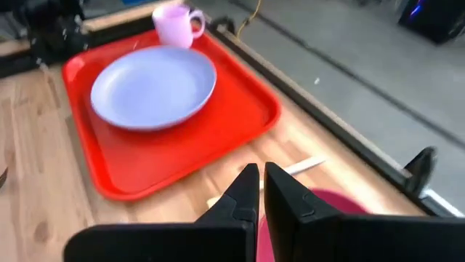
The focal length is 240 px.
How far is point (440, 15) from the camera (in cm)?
225.8
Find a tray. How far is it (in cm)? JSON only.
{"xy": [139, 161], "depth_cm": 40.9}
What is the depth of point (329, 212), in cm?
6.1
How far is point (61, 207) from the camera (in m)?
0.359
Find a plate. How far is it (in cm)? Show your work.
Pixel: (152, 88)
Edges: (91, 88), (213, 88)
Apparent size = 213 − 91 = 122 px
Real size ≈ 25.1 cm
Distance from the camera = focal length × real size ÷ apparent size = 240 × 25.1 ÷ 122 = 49.4 cm
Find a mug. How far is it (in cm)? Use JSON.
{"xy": [171, 17], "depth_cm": 58.7}
